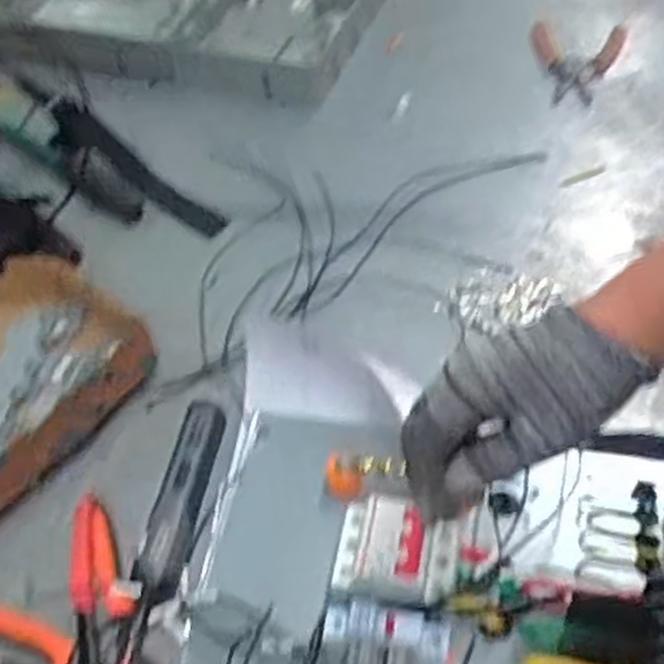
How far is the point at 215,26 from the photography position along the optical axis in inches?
43.59

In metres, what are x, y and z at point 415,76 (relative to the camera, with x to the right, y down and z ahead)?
(0.114, -0.351, 1.093)

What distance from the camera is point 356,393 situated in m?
0.669

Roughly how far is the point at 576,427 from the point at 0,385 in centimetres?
51.2

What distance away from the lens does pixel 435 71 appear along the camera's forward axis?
1104mm

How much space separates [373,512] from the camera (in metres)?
0.540

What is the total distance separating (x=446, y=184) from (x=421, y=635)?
0.483 m

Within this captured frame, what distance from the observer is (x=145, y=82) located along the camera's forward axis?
1.023m

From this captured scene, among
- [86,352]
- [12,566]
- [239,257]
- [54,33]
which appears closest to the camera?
[12,566]

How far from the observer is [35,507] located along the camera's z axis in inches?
25.03

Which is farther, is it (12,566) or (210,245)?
(210,245)

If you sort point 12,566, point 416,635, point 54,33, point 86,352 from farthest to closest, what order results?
1. point 54,33
2. point 86,352
3. point 12,566
4. point 416,635

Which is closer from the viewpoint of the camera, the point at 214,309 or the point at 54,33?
the point at 214,309

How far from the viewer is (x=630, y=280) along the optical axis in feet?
1.312

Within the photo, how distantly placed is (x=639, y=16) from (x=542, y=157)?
13.33 inches

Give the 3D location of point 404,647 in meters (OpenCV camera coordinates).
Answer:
(0.044, 0.190, 0.499)

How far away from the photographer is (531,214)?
80.3 centimetres

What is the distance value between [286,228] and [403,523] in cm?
36.3

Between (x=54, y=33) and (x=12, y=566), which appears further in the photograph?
(x=54, y=33)

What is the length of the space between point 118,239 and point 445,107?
1.667ft

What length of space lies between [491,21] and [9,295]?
782mm

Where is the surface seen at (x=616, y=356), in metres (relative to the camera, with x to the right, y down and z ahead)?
(0.133, 0.011, 0.381)

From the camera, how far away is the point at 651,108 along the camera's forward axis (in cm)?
89.4
